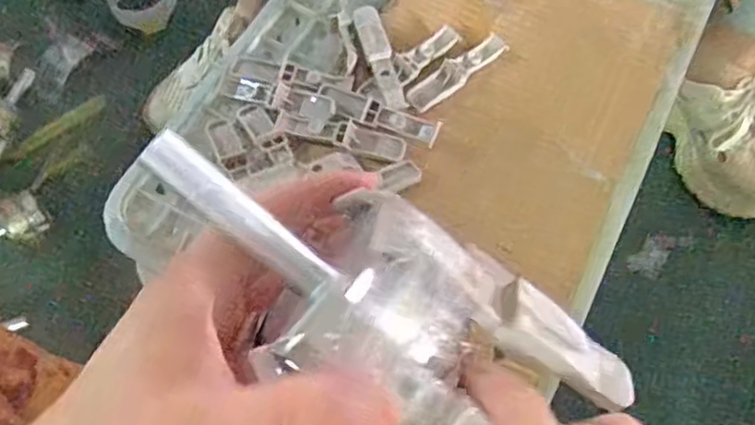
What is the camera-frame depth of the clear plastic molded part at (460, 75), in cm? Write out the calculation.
Edges: (412, 107), (498, 36)
Actual span parallel to the image plane ≈ 8.8 cm
Apparent span = sqrt((498 - 412)^2 + (107 - 36)^2) = 112 px
Focal length ≈ 680 px
Depth = focal length * actual span / apparent span = 680 * 8.8 / 112 = 53.4 cm
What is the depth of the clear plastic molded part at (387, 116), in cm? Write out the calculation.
Edges: (318, 91), (438, 133)
Actual span parallel to the image plane ≈ 9.4 cm
Apparent span = sqrt((438 - 318)^2 + (133 - 91)^2) = 127 px
Depth = focal length * actual span / apparent span = 680 * 9.4 / 127 = 50.3 cm
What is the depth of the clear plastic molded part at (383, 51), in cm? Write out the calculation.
Edges: (362, 6), (399, 109)
Actual span parallel to the image plane ≈ 8.5 cm
Apparent span = sqrt((399 - 362)^2 + (109 - 6)^2) = 109 px
Depth = focal length * actual span / apparent span = 680 * 8.5 / 109 = 53.0 cm
